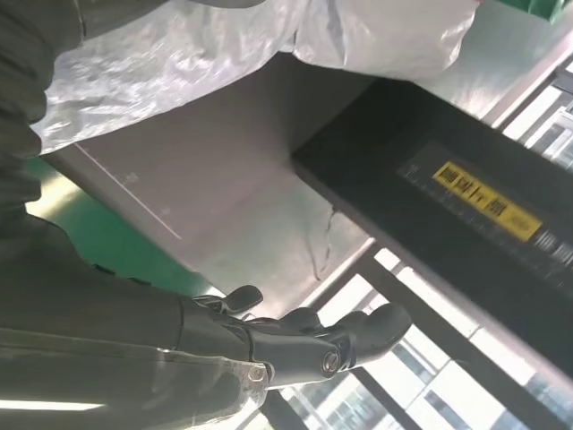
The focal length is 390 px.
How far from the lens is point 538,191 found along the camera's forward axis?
0.938 feet

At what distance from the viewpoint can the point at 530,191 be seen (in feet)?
0.94

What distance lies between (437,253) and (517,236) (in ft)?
0.19

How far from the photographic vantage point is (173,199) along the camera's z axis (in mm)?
294

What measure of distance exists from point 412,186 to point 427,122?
0.07 m

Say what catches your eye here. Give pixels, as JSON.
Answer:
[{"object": "package", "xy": [285, 37]}]

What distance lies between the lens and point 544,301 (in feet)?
0.83

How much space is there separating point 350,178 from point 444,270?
0.11m

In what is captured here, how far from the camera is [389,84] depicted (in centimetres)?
36.5

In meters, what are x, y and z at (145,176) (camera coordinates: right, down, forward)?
(-0.094, -0.026, 0.264)

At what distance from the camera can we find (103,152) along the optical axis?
233 millimetres

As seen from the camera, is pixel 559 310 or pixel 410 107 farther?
pixel 410 107

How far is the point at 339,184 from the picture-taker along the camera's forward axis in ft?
1.09

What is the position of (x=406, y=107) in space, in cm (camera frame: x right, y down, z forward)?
(11.1, -9.8, 34.9)

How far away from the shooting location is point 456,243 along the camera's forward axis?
0.28m

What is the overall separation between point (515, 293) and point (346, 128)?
0.640 feet
